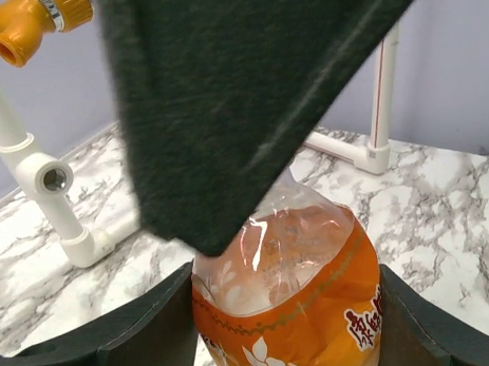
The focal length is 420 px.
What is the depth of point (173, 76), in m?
0.047
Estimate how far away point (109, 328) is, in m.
0.089
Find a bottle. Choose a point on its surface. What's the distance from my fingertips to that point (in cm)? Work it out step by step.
Where the fingertips would meet: pixel (286, 274), depth ≈ 14.9 cm
Bottle: pixel (288, 302), depth ≈ 10.5 cm
Ahead = object depth - fingertip depth = 10.5 - 14.9 = -4.4 cm
Right of the fingertips ≈ 0.3 cm
Down from the fingertips ≈ 0.1 cm
Total distance = √(ahead² + right² + down²) = √((-4.4)² + 0.3² + 0.1²) = 4.4 cm
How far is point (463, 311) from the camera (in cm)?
44.1
